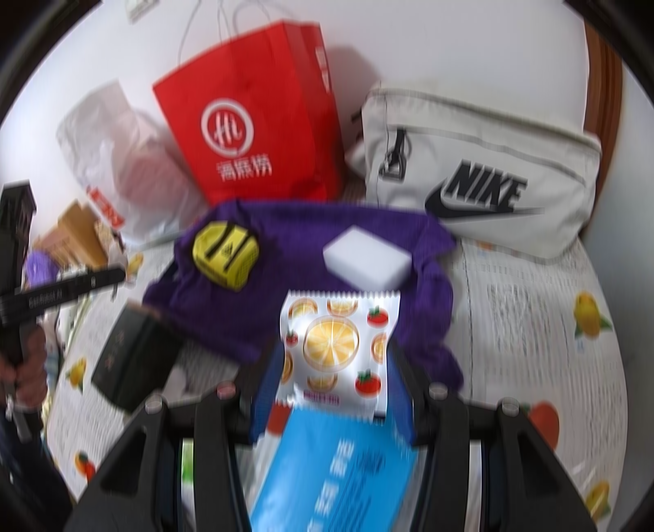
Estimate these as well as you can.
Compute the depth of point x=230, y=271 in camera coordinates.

28.6 cm

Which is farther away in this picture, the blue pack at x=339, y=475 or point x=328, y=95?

Point x=328, y=95

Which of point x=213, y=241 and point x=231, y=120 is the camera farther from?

Point x=213, y=241

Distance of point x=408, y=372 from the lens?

8.5 cm

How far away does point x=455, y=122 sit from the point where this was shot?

21.1 cm

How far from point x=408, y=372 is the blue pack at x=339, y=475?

8.8 cm

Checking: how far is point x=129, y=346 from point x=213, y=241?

18.4 cm

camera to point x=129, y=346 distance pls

19.1 cm

